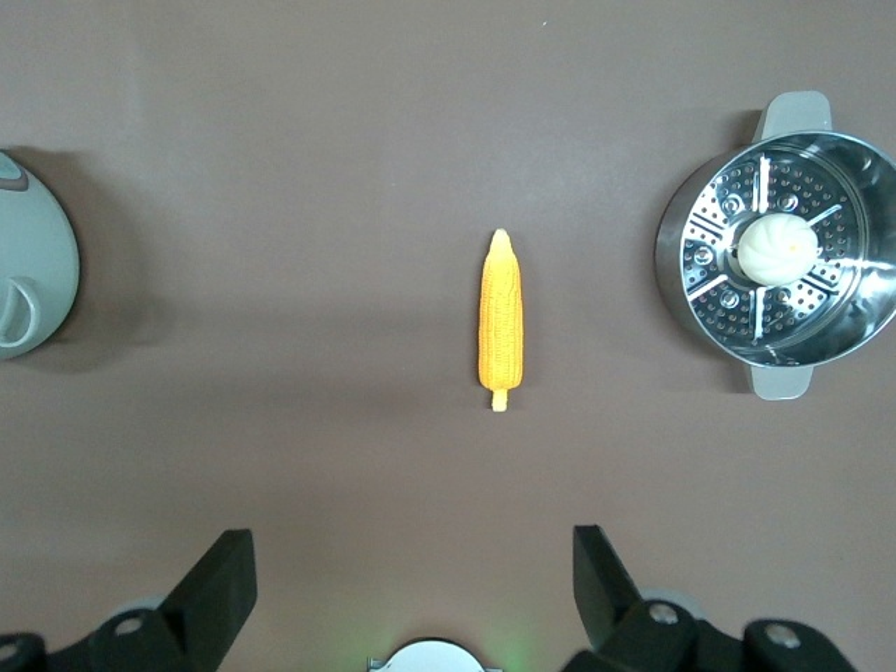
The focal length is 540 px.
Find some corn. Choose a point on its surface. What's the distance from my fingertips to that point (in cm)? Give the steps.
Where the fingertips would meet: pixel (415, 535), depth ≈ 16.4 cm
Corn: pixel (501, 297), depth ≈ 60.1 cm
Forward = object depth − fingertip depth = 60.1 − 16.4 = 43.7 cm
Right of the fingertips ≈ 6.7 cm
Down from the fingertips ≈ -10.5 cm
Distance = √(forward² + right² + down²) = √(43.7² + 6.7² + (-10.5)²) = 45.4 cm
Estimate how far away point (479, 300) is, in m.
0.64
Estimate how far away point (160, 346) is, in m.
0.66
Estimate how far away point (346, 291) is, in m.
0.64
